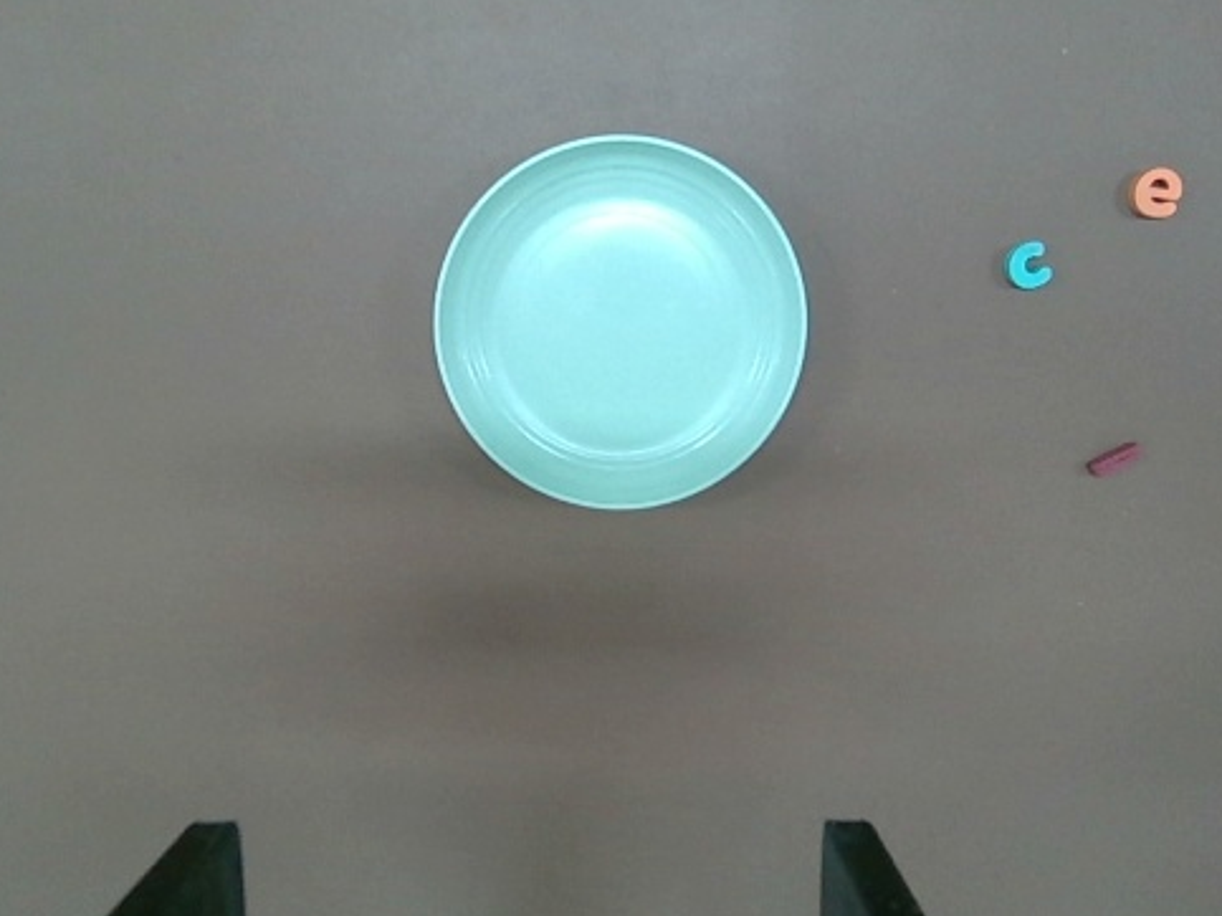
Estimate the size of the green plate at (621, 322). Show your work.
Physical size ≈ 19.8 cm
Edges: (621, 135), (621, 509)
Size in the image = 509 - 135 = 374 px
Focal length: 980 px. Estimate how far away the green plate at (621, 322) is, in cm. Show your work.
Depth = focal length * physical size / size in the image = 980 * 19.8 / 374 = 51.9 cm
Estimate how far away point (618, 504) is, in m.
0.543
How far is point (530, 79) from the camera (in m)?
0.514
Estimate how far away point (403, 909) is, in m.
0.636
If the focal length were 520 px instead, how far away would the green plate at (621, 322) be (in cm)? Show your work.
Depth = focal length * physical size / size in the image = 520 * 19.8 / 374 = 27.5 cm
